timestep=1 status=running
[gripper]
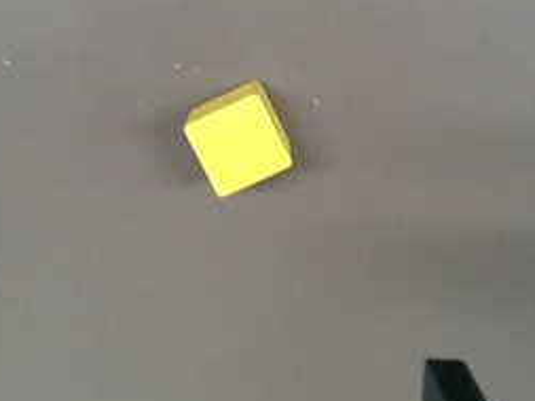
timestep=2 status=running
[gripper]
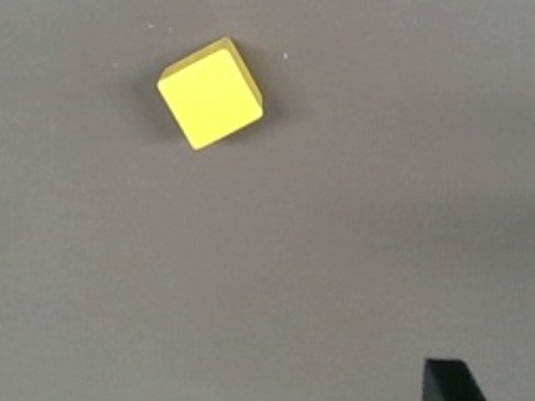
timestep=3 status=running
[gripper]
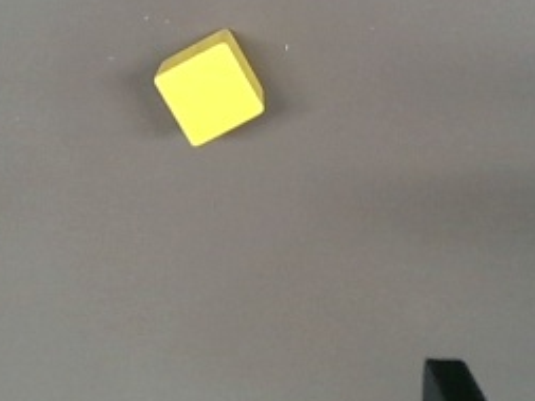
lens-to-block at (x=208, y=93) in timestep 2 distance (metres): 0.498
